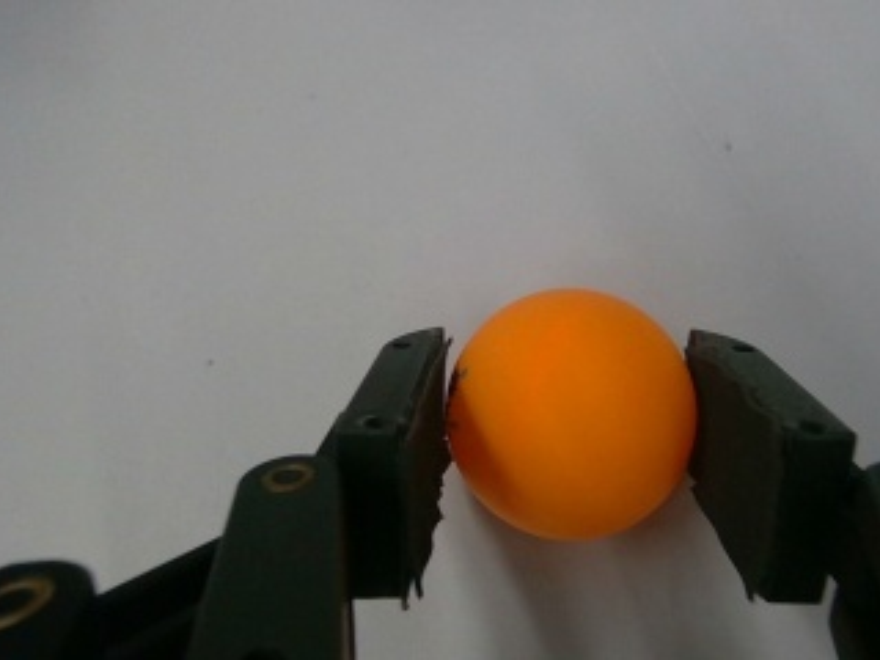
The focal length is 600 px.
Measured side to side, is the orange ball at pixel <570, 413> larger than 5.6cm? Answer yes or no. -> No
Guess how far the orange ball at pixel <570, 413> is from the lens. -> I'd estimate 7.7cm.
